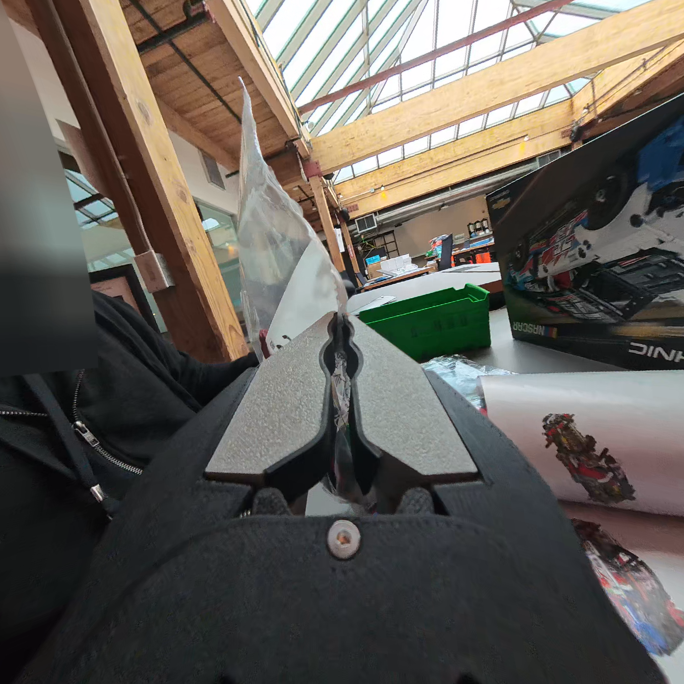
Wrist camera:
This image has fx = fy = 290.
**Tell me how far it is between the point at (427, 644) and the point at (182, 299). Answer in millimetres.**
About 1064 mm, straight-line.

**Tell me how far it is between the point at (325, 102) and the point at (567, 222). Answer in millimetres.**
About 5698 mm, straight-line.

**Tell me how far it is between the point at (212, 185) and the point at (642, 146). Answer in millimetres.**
About 4791 mm, straight-line.

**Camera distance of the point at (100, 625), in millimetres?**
About 41 mm.

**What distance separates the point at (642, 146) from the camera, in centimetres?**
The camera is 26.4 cm from the point at (642, 146).

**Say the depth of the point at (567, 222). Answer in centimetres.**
36.4 cm.

